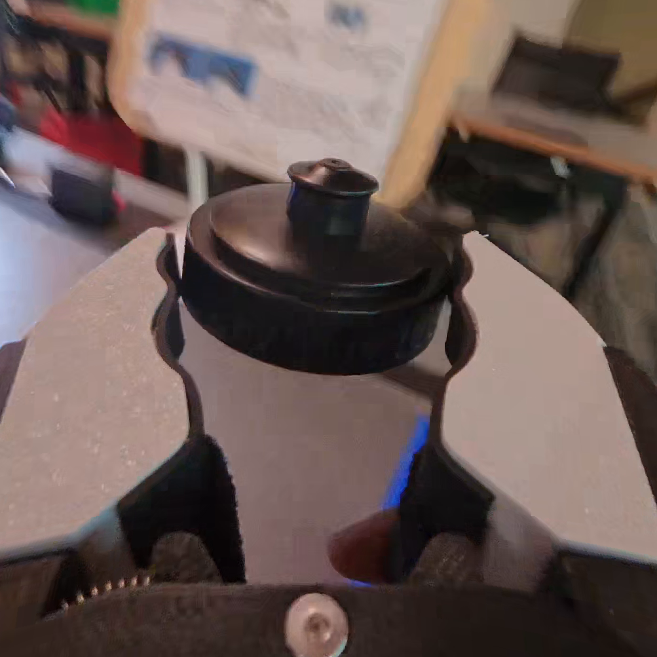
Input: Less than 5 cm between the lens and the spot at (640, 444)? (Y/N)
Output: N
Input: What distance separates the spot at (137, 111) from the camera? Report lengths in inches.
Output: Looks like 20.1 in.
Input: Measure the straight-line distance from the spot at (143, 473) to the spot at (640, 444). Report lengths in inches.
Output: About 2.7 in apart.
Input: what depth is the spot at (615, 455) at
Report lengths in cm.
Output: 7.6 cm from the camera.
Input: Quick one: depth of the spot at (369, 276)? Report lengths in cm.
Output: Maybe 11.1 cm.
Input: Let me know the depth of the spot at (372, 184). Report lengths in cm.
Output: Approximately 11.9 cm.
